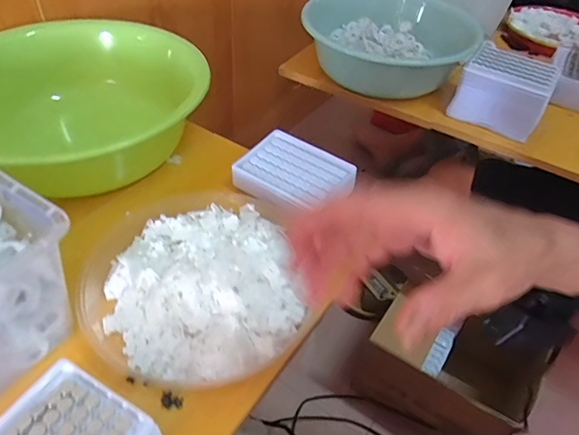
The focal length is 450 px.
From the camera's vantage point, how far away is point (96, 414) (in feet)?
1.094

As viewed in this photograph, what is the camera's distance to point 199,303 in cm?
43.0

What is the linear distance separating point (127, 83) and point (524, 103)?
593mm

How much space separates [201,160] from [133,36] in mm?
206

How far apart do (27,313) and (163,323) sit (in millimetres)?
113

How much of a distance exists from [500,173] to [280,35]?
853 mm

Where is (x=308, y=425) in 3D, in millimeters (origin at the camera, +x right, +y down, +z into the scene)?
(36, 393, 861)

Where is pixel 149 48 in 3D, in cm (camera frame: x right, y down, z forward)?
(-20.0, -24.2, 65.0)

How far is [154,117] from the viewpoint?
2.260 ft

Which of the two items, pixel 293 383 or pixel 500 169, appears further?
pixel 293 383

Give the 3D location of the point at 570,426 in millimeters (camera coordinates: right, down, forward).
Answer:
(607, 453, 982)

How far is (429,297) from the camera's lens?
0.206 meters

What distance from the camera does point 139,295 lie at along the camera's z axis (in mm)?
452

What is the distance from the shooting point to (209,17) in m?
1.026

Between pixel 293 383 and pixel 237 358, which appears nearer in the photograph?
pixel 237 358

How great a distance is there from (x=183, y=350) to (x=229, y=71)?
0.897m

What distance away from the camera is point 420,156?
106.1cm

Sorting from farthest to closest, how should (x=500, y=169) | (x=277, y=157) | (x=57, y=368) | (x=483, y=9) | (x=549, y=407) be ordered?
1. (x=549, y=407)
2. (x=483, y=9)
3. (x=500, y=169)
4. (x=277, y=157)
5. (x=57, y=368)

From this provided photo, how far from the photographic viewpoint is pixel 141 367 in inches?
16.24

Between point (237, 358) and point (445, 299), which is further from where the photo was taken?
point (237, 358)

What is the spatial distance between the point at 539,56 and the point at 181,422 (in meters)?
0.954

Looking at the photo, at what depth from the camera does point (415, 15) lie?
816 millimetres

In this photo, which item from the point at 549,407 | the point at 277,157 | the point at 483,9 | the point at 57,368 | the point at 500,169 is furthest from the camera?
the point at 549,407
